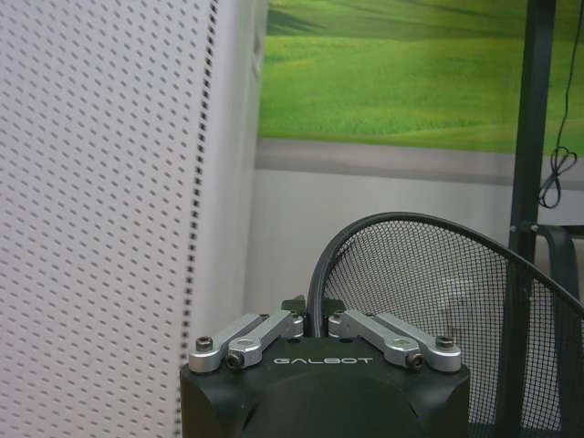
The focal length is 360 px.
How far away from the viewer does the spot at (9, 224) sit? Relative to the camera, the spot at (9, 224) sits at a depth of 47.5 centimetres.
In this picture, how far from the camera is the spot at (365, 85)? The distance between the camera and the spot at (365, 85) comes out to 97.8 centimetres.
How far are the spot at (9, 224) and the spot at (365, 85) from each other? Measured point to point, the spot at (9, 224) and the spot at (365, 85) are 85.1 centimetres apart.
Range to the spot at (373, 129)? The spot at (373, 129) has a depth from the camera of 97.5 centimetres.
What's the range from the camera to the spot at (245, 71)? Relative to the camera, the spot at (245, 71) sits at a depth of 52.9 centimetres.
